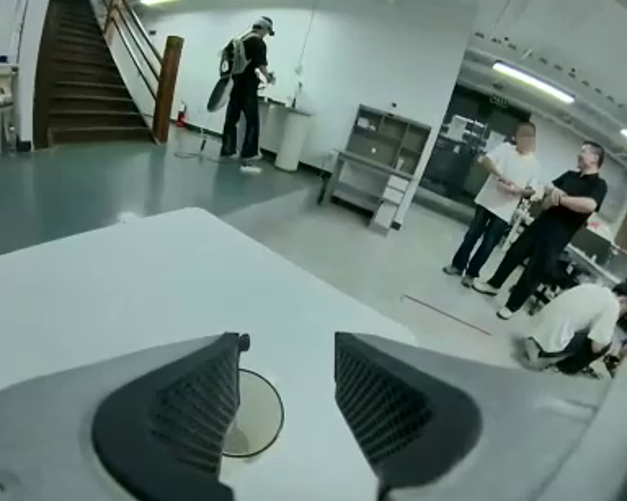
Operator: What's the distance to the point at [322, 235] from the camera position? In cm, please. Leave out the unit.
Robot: 236
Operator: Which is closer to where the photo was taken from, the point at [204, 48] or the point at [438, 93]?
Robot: point at [438, 93]
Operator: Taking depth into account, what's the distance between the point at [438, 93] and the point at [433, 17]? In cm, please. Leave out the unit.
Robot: 98
